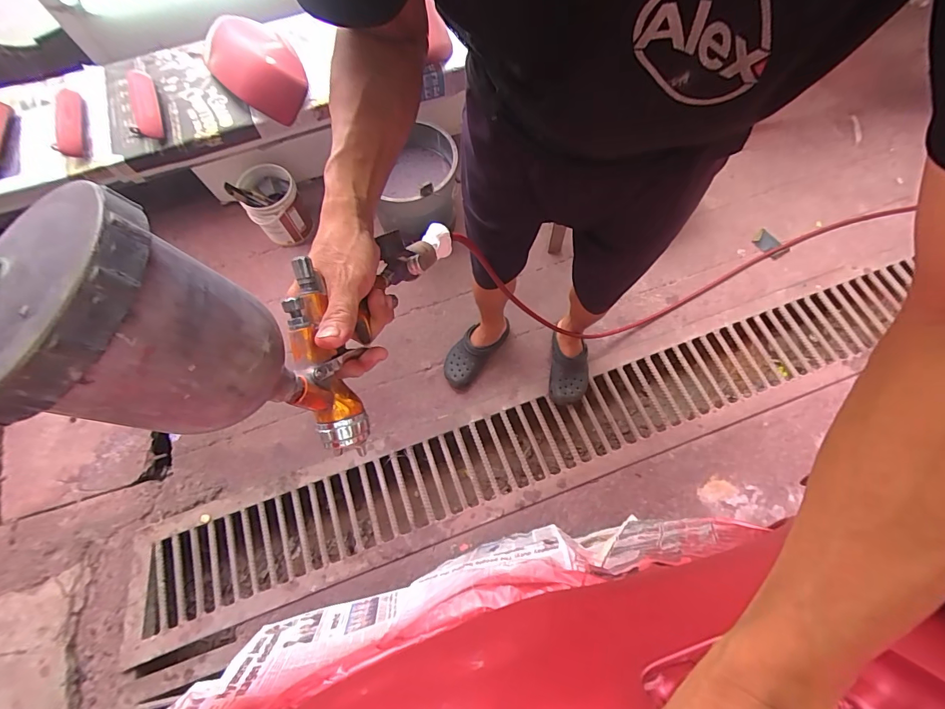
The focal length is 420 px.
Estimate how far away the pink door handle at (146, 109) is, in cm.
75.0
